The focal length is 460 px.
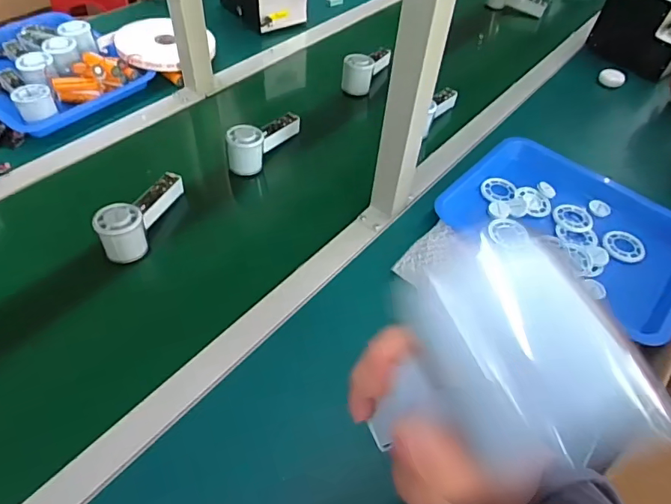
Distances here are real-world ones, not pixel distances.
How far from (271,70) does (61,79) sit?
43.4 cm

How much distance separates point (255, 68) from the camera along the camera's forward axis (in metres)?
0.937

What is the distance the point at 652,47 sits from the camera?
924mm

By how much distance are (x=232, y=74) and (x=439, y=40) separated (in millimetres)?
522

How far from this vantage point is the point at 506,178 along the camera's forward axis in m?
0.744

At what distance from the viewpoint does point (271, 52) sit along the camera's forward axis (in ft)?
3.182

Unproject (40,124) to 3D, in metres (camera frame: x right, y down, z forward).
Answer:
(-0.477, -0.205, 0.749)

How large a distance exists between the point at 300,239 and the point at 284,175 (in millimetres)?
170

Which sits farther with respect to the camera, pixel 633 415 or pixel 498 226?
pixel 498 226

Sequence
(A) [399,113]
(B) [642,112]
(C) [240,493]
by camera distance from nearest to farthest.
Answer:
(C) [240,493] → (A) [399,113] → (B) [642,112]

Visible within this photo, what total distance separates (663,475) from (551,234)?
1.053ft

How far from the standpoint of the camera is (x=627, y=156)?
35.06 inches

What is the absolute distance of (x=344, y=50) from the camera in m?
1.046

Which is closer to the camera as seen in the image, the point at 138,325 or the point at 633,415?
the point at 633,415

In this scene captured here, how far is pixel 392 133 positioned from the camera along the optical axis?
576 millimetres

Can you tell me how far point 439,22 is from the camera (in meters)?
0.466

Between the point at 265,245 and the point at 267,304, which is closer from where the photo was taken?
the point at 267,304

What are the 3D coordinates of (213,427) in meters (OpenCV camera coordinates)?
(-0.127, 0.182, 0.483)

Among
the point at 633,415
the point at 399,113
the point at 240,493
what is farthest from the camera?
the point at 399,113

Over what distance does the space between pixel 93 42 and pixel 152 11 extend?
0.193 m

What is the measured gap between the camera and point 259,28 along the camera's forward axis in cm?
97.4

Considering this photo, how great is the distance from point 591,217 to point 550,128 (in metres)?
0.391

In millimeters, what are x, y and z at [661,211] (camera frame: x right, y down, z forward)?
(489, -60, 696)
